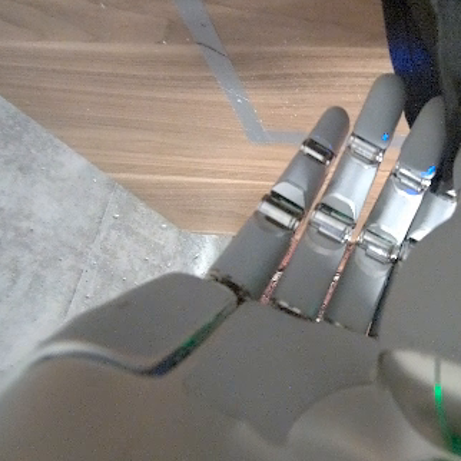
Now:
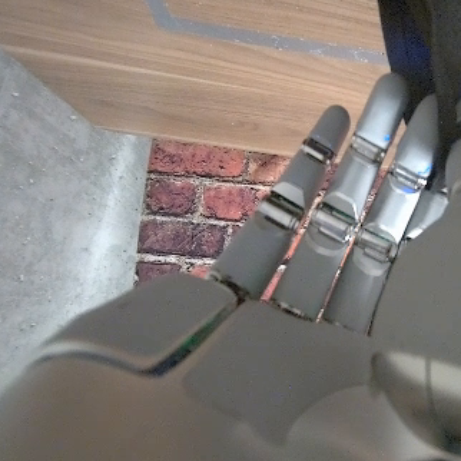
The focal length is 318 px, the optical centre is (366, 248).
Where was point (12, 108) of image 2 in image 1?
[112, 229]
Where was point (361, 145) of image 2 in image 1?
moved
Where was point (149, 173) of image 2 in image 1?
hidden
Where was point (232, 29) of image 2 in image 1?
hidden
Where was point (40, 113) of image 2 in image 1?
[136, 229]
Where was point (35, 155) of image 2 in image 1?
[129, 270]
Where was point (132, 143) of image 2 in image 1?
[214, 241]
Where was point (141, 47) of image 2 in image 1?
[231, 161]
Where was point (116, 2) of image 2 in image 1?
[212, 124]
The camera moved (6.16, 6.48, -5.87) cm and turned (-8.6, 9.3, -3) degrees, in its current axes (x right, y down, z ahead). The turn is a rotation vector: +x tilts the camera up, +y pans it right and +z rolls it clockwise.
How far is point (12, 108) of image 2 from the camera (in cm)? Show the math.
In image 1: (112, 229)
Lens distortion: small, but non-square pixels can throw off triangulation
Estimated depth ~ 40.0 cm
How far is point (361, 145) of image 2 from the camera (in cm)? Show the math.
In image 1: it moved, so can't triangulate
Estimated depth ~ 11.9 cm
